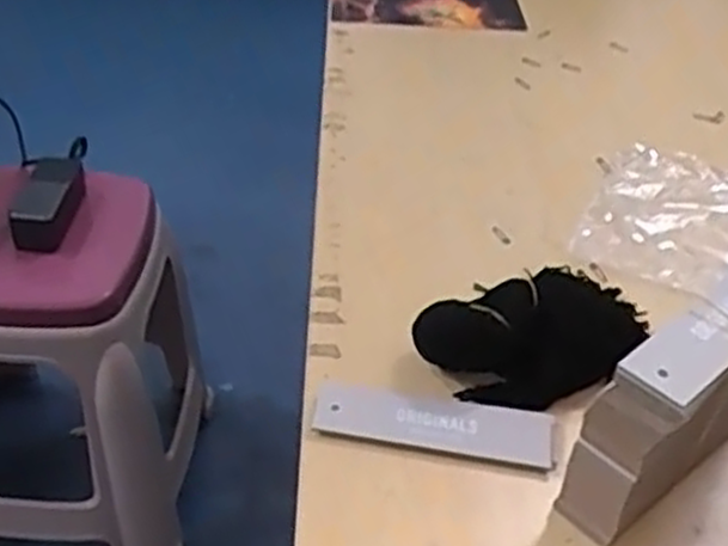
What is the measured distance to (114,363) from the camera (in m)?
1.041

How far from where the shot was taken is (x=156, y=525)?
1.204 m

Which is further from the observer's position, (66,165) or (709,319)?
(66,165)

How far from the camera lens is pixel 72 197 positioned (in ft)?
3.346

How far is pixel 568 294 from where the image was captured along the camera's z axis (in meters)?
0.521

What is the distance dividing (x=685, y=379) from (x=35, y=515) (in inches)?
39.27

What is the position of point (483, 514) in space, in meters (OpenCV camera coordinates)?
(0.059, 0.121, 0.453)

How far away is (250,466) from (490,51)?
841 mm

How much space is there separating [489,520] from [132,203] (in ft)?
2.688

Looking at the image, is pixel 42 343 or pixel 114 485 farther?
pixel 114 485

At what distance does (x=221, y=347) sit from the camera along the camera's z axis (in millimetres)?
1808

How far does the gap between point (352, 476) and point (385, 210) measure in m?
0.237

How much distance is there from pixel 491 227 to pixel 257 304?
1.193 meters

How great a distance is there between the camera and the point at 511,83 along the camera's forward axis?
31.02 inches

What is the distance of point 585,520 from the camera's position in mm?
434

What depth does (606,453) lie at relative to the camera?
16.09 inches

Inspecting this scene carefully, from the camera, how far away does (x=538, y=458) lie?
47.6cm

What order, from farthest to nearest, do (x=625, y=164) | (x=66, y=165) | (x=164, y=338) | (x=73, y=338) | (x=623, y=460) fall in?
(x=164, y=338), (x=66, y=165), (x=73, y=338), (x=625, y=164), (x=623, y=460)

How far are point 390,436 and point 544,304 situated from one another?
0.388 feet

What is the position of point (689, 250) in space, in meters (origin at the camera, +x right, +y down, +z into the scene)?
(0.223, -0.016, 0.634)

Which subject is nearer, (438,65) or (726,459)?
(726,459)

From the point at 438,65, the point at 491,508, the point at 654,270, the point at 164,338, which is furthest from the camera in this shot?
the point at 164,338

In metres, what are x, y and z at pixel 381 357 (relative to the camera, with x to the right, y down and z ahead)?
(0.010, 0.051, 0.537)
